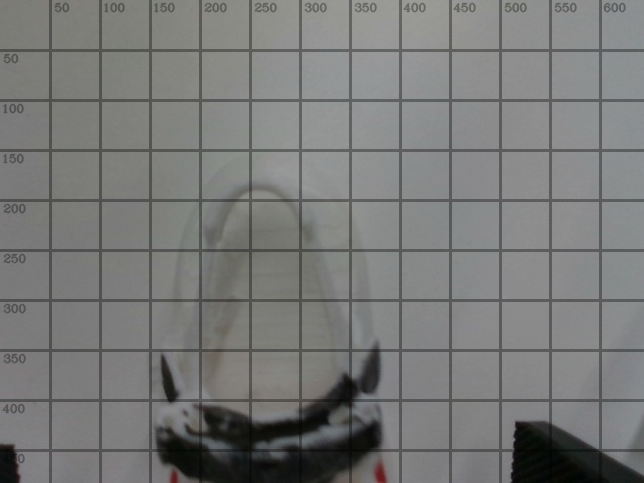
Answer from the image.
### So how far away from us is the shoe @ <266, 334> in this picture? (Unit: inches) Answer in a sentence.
Seen from the camera, the shoe @ <266, 334> lies at a depth of 6.4 in.

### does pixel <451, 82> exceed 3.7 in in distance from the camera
yes

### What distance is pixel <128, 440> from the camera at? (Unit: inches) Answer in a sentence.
The photo places pixel <128, 440> at a depth of 6.4 in.

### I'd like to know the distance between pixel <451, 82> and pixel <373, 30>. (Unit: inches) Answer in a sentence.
Pixel <451, 82> and pixel <373, 30> are 1.0 in apart.

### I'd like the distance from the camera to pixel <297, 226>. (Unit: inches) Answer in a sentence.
The range from the camera to pixel <297, 226> is 6.3 in.

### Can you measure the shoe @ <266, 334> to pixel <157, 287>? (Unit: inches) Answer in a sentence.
Taking depth into account, the shoe @ <266, 334> and pixel <157, 287> are 1.3 in apart.

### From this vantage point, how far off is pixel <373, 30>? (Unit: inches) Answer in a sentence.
From where the picture was taken, pixel <373, 30> is about 6.3 in away.

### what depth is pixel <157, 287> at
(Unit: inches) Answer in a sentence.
The camera sees pixel <157, 287> at a depth of 6.4 in.

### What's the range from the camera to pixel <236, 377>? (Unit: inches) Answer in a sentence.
In camera coordinates, pixel <236, 377> has a depth of 6.4 in.

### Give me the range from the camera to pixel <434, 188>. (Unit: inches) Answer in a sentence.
The distance between the lens and pixel <434, 188> is 6.3 in.

